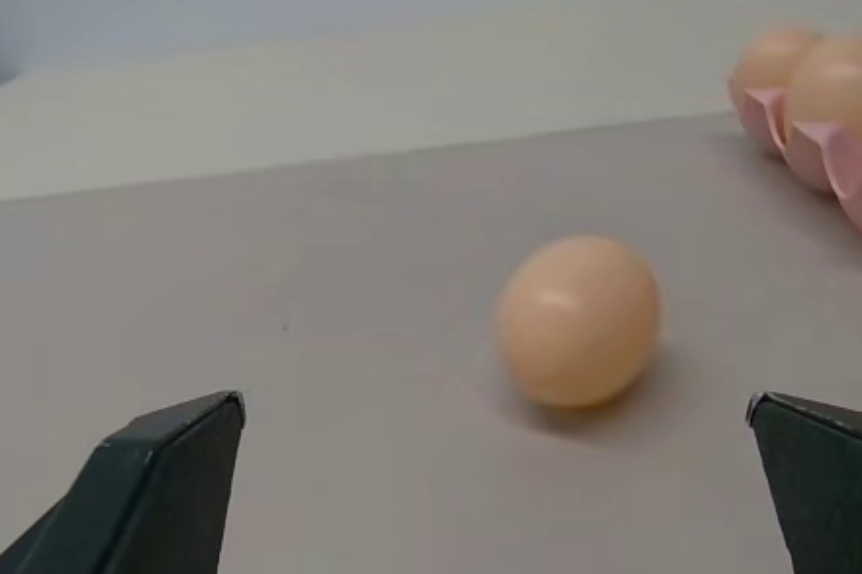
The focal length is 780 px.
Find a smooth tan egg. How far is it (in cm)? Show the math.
Pixel: (576, 314)
Edge pixels: (577, 238), (577, 406)
Span in pixels = 406 - 238 = 168 px
True span ~ 4.2 cm
Distance from the camera = focal length * true span / span in pixels = 780 * 4.2 / 168 = 19.5 cm
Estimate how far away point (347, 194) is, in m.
0.34
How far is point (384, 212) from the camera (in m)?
0.32
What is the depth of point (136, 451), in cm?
7.6
